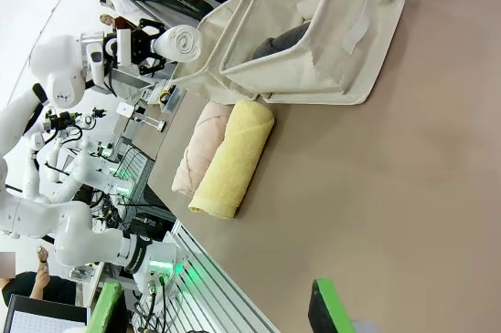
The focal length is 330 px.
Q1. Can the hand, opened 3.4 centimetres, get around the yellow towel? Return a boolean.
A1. false

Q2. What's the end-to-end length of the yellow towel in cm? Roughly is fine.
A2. roughly 21 centimetres

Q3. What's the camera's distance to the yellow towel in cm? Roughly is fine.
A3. roughly 56 centimetres

